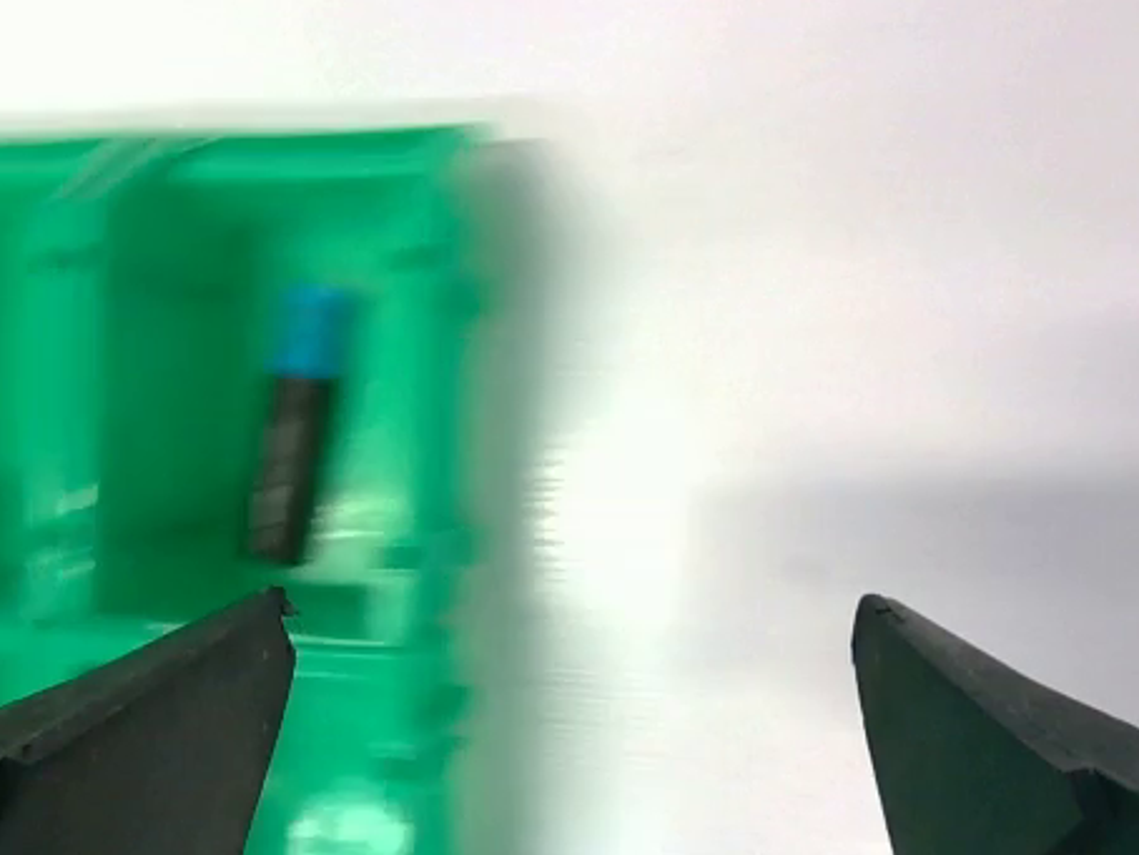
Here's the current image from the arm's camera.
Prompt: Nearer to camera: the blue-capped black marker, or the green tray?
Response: the green tray

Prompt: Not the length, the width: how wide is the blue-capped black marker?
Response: 2.2 cm

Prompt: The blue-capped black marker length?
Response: 10.0 cm

